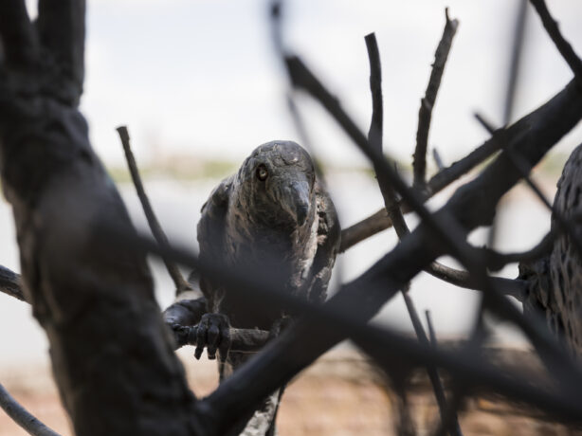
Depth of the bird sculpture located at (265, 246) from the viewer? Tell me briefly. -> Close to 1.2 meters.
